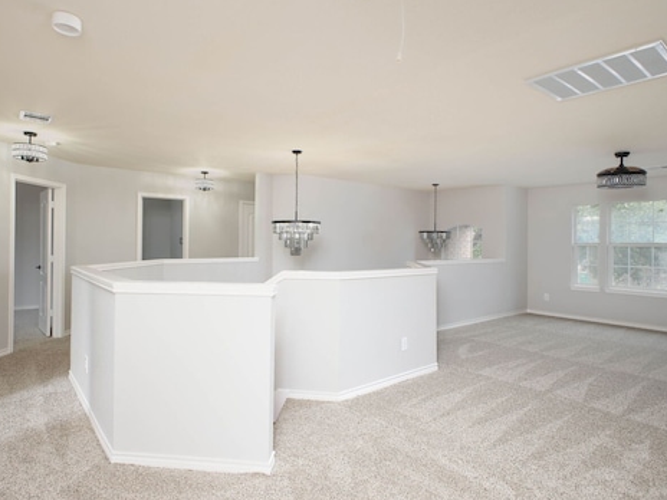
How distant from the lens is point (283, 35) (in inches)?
82.7

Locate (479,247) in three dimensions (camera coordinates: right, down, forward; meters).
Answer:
(2.74, -0.05, 8.12)

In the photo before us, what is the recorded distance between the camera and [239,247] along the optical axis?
7698mm

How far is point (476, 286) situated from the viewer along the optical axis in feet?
22.7

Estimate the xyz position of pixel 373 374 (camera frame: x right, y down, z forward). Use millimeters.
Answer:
(338, 1107, 3748)

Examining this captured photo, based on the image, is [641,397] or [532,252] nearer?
[641,397]

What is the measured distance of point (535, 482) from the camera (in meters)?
2.41

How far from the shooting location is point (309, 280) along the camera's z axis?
11.4 feet

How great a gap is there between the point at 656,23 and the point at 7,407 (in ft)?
15.7

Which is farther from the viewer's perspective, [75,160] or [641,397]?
[75,160]

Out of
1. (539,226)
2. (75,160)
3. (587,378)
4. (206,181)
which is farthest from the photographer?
(539,226)

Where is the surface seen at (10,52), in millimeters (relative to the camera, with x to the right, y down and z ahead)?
(-1861, -1138, 2234)

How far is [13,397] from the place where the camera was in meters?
3.27

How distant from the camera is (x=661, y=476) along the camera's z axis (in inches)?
100

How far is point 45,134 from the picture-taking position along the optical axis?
4.01 metres

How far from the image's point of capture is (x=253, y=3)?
1.81 m

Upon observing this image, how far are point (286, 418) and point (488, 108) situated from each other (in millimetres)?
2843

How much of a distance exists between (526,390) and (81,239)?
5673 millimetres

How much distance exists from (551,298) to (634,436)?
5107 millimetres

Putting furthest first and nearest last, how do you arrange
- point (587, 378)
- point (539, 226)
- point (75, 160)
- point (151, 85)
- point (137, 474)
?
point (539, 226) > point (75, 160) > point (587, 378) > point (151, 85) > point (137, 474)

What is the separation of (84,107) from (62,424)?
243cm

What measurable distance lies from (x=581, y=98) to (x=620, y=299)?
519cm

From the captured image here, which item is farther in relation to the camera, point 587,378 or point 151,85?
point 587,378
